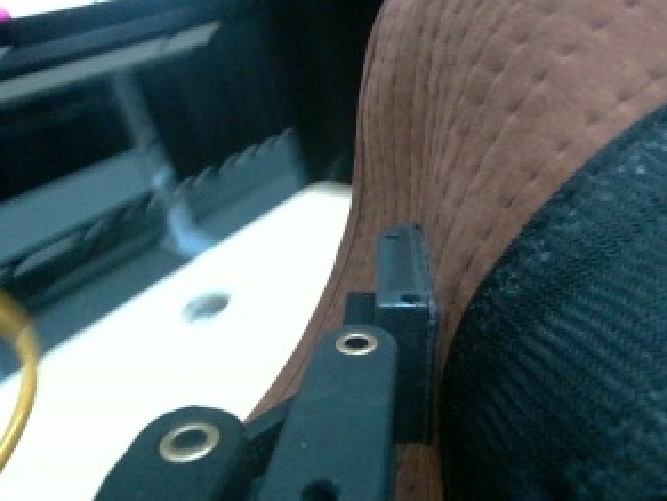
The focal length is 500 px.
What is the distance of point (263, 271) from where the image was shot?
1.787 ft

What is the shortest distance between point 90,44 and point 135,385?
3.546 ft

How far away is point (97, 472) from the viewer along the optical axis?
365mm

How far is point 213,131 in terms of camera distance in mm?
2380

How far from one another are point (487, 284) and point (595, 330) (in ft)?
0.060

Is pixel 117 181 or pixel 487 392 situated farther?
pixel 117 181

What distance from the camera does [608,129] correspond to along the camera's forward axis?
0.063m

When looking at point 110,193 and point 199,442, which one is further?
point 110,193

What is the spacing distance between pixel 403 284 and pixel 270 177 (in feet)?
7.595

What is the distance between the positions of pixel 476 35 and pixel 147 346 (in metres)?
0.451

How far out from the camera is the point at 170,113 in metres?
2.219

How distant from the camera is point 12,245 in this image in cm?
161.7

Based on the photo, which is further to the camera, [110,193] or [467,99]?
[110,193]

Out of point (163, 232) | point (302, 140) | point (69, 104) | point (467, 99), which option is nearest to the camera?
point (467, 99)

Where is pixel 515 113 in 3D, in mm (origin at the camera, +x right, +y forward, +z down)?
(29, 77, -22)

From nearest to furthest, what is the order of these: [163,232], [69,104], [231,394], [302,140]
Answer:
[231,394] < [302,140] < [69,104] < [163,232]

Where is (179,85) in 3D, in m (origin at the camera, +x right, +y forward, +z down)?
(-0.659, 2.210, -0.711)

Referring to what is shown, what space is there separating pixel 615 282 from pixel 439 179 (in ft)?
0.153

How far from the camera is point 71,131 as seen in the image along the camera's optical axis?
189.5 cm

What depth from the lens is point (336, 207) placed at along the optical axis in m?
0.637

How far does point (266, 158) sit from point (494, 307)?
2.602 metres

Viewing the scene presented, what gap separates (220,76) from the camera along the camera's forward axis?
2320 mm

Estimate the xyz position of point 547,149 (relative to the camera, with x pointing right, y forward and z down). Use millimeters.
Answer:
(31, 70, -15)
